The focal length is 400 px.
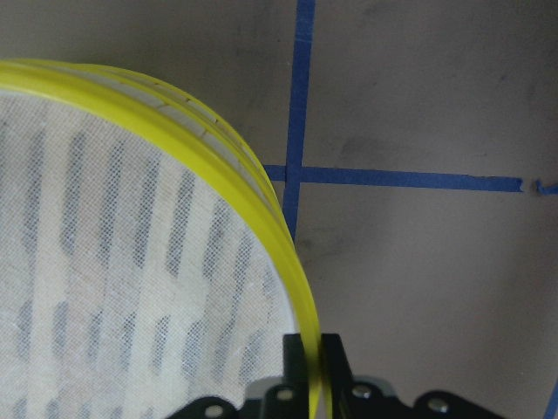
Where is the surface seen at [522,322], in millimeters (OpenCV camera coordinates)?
(182, 88, 306)

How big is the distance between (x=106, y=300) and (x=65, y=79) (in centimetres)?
9.9

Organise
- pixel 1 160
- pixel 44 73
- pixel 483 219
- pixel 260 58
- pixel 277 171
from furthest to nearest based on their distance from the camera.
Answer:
pixel 483 219 → pixel 277 171 → pixel 260 58 → pixel 1 160 → pixel 44 73

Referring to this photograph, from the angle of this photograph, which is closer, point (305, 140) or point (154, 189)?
point (154, 189)

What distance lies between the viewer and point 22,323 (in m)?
0.18

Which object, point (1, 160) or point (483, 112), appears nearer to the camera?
point (1, 160)

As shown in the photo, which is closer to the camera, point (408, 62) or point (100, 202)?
point (100, 202)

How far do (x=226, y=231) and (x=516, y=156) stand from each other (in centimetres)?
20.6

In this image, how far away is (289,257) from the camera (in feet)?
0.45

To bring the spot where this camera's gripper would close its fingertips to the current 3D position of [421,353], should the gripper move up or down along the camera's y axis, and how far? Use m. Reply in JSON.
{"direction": "down", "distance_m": 0.052}

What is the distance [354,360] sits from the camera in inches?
11.90

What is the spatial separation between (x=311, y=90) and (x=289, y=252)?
131mm

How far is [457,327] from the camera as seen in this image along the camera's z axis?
30.2cm

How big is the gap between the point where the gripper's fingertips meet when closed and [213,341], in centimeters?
4.9

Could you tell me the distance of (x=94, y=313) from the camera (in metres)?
0.18

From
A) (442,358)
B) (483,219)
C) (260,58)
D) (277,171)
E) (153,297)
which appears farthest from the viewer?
(442,358)

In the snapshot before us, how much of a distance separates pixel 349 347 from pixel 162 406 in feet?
0.49

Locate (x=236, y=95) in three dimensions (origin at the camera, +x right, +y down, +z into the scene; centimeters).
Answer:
(-2.8, -6.5, 23.4)

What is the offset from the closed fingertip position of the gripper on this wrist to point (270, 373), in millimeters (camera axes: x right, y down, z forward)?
(-17, 15, 22)

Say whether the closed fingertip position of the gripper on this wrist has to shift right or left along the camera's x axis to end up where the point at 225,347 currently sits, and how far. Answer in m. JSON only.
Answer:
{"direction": "left", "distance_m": 0.038}

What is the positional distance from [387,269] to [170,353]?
0.16m

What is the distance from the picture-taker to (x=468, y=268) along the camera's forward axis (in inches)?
11.28

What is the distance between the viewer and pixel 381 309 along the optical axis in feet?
0.95

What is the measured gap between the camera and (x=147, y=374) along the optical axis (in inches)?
7.36

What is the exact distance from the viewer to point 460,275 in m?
0.29

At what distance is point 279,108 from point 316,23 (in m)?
0.05

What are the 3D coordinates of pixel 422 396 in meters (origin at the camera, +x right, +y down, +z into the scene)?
(0.038, 0.052, 0.110)
